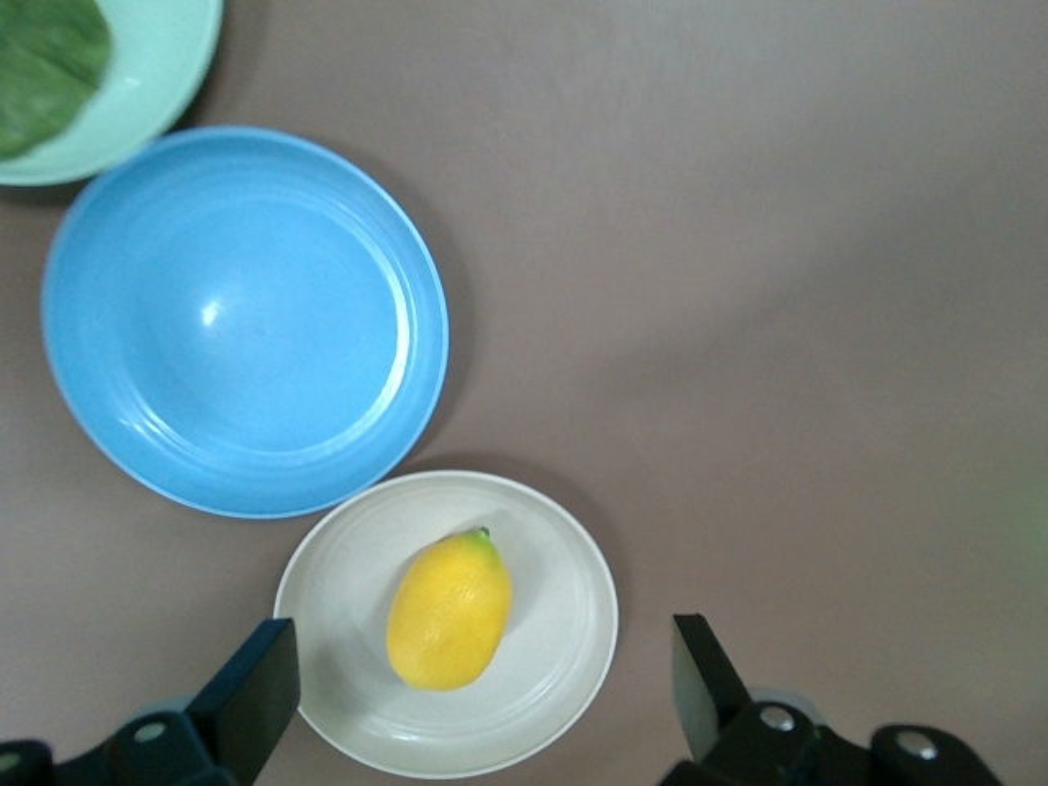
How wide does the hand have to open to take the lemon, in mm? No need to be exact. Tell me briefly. About 57 millimetres.
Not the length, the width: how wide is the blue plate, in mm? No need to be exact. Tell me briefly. Just about 188 millimetres.
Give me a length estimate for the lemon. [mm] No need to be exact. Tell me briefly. 80 millimetres, roughly.
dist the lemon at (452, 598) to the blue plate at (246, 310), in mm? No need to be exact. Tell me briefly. Roughly 180 millimetres in a straight line.
